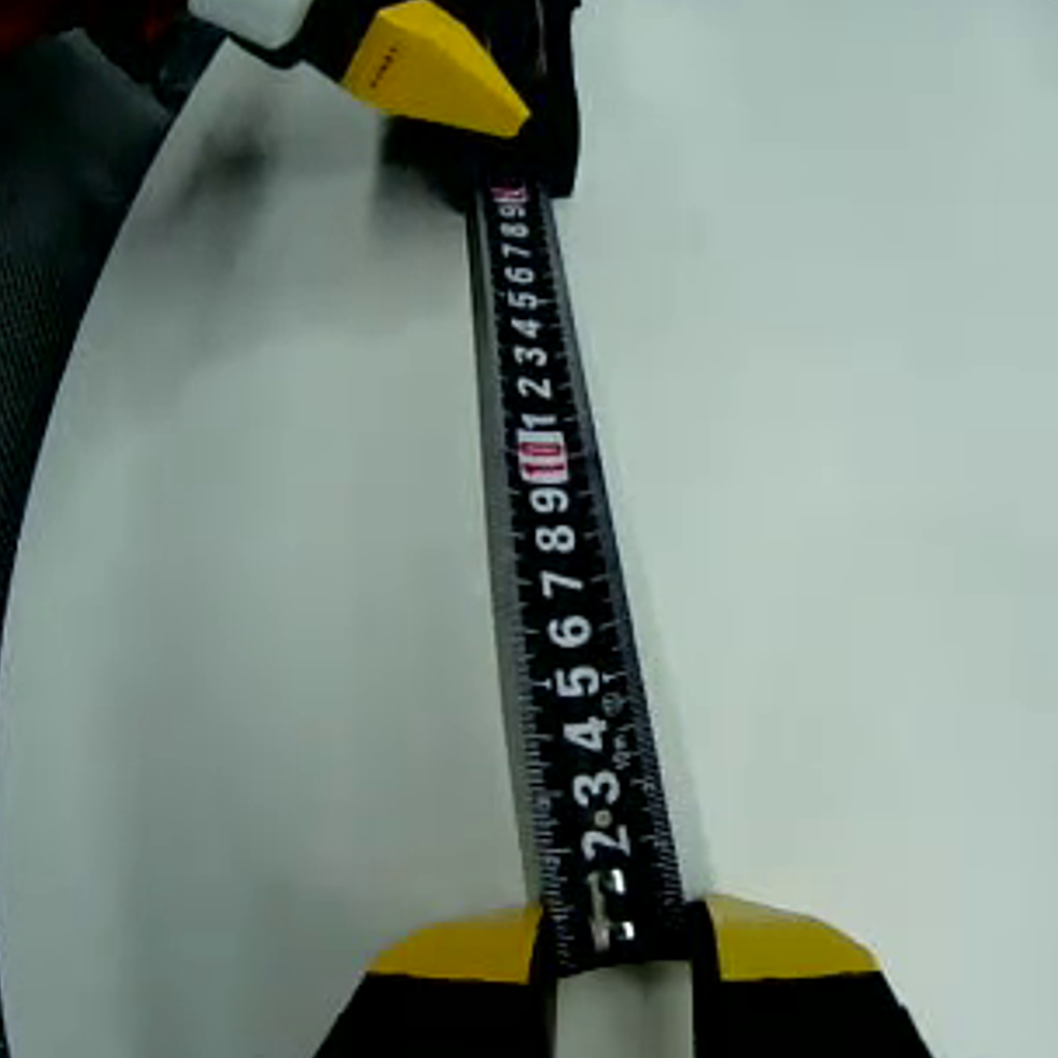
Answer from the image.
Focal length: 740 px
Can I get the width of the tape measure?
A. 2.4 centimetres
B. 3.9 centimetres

A

